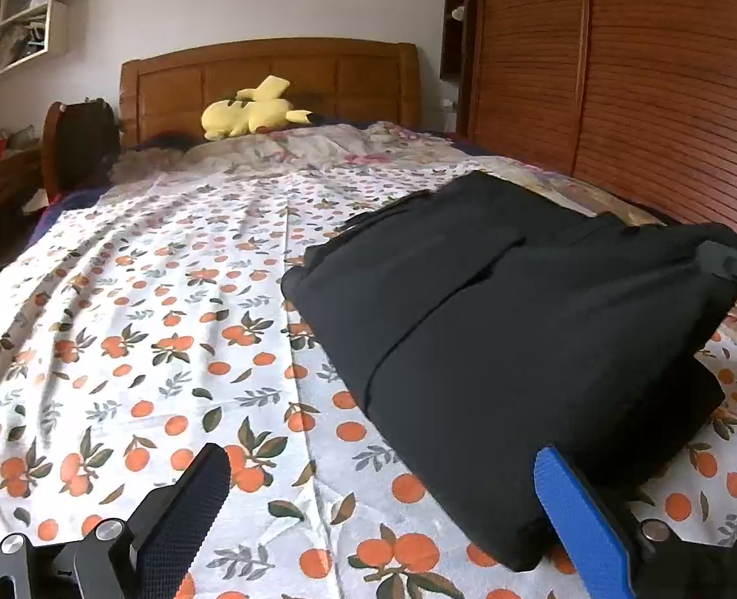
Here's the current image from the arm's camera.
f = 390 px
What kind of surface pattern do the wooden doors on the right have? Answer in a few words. Narrow slatted lines
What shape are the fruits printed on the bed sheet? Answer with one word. Round
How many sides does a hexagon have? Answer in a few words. Six sides
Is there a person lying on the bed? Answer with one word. No
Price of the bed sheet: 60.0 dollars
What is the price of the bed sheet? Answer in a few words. 60.0 dollars
What is the distance between the wooden headboard at (332, 78) and the yellow plush toy at (251, 115), measured point to point? 18.9 inches
